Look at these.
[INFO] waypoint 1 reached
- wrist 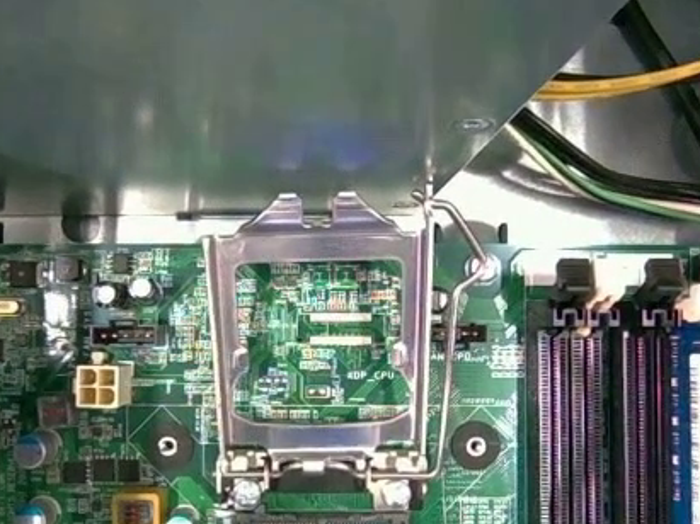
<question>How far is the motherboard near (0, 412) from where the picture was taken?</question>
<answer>It's 15.7 centimeters away.</answer>
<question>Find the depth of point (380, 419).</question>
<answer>About 16.1 centimeters from the camera.</answer>
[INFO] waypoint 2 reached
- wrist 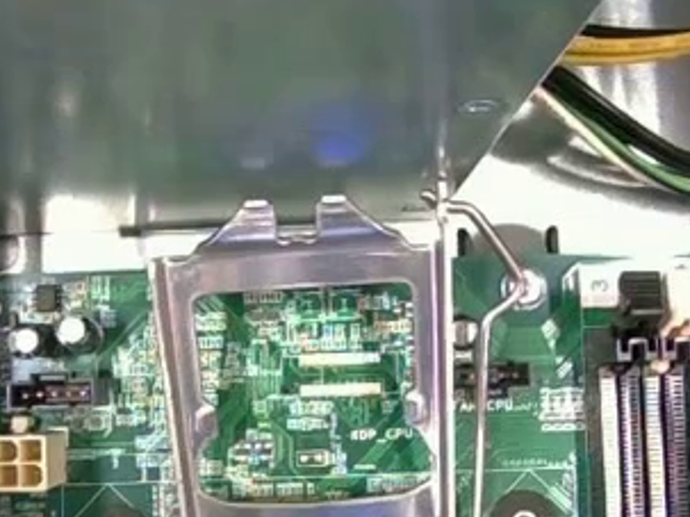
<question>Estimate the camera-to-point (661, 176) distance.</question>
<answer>About 16.8 centimeters from the camera.</answer>
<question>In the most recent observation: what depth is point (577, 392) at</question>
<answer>16.9 centimeters.</answer>
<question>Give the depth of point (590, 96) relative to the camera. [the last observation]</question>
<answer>Maybe 16.3 centimeters.</answer>
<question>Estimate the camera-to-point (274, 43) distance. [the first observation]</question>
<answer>7.5 centimeters from the camera.</answer>
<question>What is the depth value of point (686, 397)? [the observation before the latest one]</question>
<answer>About 15.8 centimeters from the camera.</answer>
